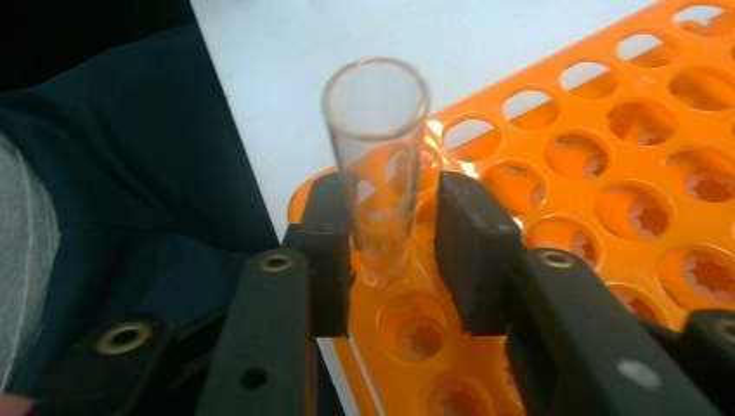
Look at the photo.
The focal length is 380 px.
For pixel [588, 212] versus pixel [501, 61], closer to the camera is pixel [588, 212].
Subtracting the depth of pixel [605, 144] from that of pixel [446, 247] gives -22 mm.
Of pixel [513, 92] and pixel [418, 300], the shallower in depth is pixel [418, 300].
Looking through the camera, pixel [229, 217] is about 333 mm away.
